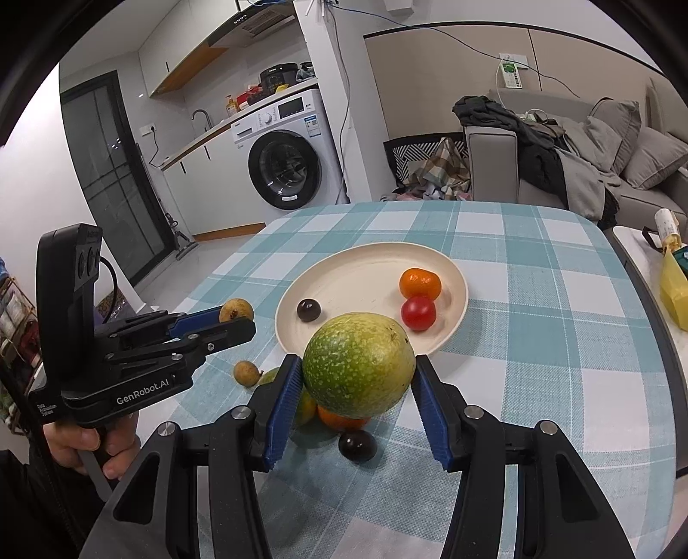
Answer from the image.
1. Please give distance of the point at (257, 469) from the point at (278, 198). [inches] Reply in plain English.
63.3 in or so.
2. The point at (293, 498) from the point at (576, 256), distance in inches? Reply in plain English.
Best guess: 16.5 in.
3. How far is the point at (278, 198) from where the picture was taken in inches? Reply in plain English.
The point at (278, 198) sits about 57.8 in away.
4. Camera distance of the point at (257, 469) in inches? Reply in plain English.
Its depth is about 2.5 in.
